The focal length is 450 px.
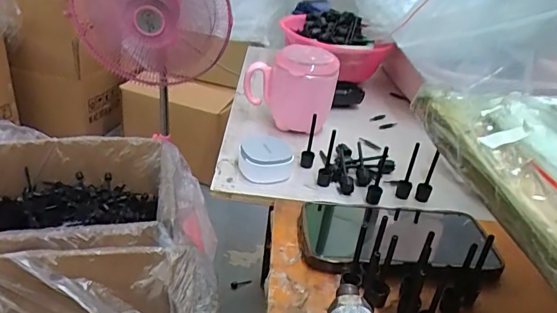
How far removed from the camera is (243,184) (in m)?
0.454

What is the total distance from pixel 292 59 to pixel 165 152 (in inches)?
21.25

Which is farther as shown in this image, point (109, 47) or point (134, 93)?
point (134, 93)

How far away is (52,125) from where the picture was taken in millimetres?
1678

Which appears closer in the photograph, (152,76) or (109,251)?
(109,251)

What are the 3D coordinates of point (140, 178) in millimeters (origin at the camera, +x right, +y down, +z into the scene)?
(-323, 52, 1054)

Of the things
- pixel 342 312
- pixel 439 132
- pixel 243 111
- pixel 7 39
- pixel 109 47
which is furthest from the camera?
pixel 7 39

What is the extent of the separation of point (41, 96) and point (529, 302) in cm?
170.0

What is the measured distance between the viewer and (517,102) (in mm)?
281

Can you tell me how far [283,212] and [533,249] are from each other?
0.248m

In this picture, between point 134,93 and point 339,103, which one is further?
point 134,93

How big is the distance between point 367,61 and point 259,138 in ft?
0.930

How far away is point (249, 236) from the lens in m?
1.344

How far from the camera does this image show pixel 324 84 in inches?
21.35

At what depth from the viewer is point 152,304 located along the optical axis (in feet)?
2.421

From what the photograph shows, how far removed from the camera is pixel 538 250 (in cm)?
19.8

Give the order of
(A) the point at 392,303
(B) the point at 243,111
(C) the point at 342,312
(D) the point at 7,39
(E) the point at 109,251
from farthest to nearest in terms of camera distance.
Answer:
(D) the point at 7,39 > (E) the point at 109,251 > (B) the point at 243,111 > (A) the point at 392,303 > (C) the point at 342,312

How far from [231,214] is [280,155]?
0.898m

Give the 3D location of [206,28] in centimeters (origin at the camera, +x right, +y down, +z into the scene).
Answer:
(-17.4, -31.1, 108.9)

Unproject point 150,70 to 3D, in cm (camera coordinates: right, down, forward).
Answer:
(-29.1, -19.5, 101.9)

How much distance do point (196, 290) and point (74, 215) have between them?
16.26 inches

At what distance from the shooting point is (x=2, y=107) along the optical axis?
65.80 inches

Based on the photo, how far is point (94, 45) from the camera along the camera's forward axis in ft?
3.377
